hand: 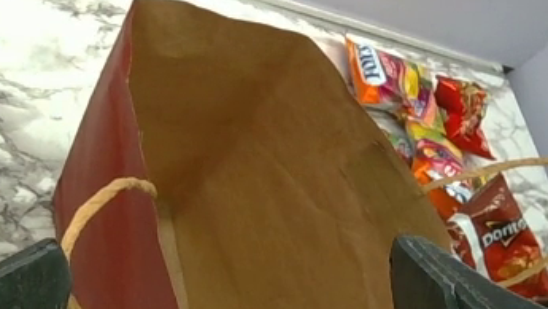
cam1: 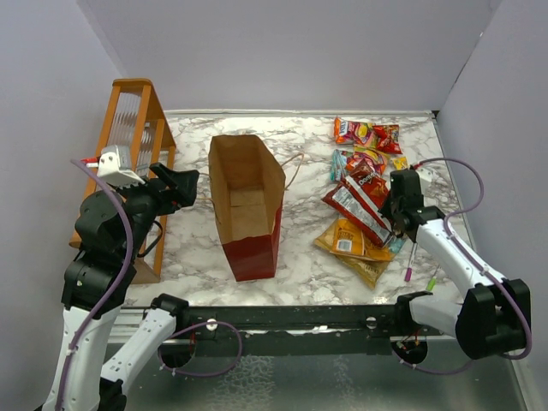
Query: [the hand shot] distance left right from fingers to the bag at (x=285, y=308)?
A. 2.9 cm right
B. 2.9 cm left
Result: A
